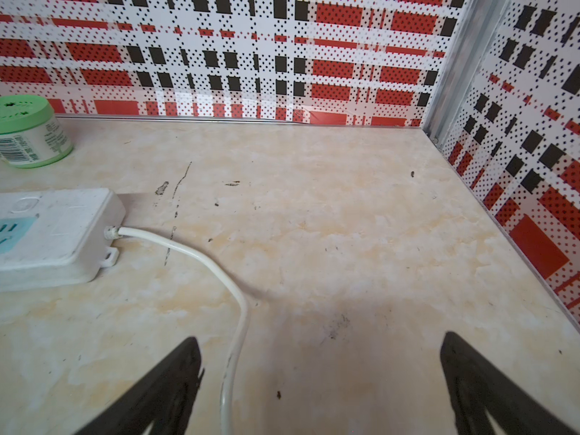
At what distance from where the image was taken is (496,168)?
32.1 centimetres

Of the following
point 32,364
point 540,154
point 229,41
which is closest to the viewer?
point 32,364

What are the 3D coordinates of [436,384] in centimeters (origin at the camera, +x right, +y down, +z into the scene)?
(10.1, 10.7, 15.9)

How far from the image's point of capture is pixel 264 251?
0.233 m

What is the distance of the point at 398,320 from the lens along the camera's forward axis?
0.188 meters

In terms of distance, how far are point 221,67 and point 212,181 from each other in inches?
8.51

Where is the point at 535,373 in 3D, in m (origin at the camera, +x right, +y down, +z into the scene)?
(0.178, 0.107, 0.159)

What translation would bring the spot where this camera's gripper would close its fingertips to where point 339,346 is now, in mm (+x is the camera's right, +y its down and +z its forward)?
(27, 39, 82)

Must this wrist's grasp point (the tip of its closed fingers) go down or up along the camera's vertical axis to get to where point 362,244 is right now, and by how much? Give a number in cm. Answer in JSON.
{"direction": "up", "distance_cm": 2.3}

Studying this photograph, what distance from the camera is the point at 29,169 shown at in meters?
0.312

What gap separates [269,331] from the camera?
0.608 feet

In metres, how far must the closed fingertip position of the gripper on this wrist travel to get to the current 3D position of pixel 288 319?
0.100

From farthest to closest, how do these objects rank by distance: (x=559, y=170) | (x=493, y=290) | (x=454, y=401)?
(x=559, y=170) > (x=493, y=290) > (x=454, y=401)

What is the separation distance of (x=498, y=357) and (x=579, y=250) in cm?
17.2

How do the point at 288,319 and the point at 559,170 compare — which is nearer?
the point at 288,319

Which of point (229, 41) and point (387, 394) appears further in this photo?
point (229, 41)

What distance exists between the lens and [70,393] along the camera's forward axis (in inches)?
6.53

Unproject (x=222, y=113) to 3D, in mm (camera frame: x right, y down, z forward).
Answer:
(-117, -175, 449)

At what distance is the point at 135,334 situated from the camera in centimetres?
18.9

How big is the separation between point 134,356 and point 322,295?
136 millimetres

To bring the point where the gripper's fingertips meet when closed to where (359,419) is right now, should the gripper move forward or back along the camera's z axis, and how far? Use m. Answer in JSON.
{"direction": "forward", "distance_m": 0.054}

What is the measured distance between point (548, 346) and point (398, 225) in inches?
5.79

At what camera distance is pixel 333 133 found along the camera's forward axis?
0.385 m

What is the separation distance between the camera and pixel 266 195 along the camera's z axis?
284 millimetres

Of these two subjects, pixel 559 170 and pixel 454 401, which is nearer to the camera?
pixel 454 401

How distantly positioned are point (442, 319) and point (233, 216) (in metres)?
0.211

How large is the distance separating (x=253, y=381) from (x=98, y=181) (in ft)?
0.887
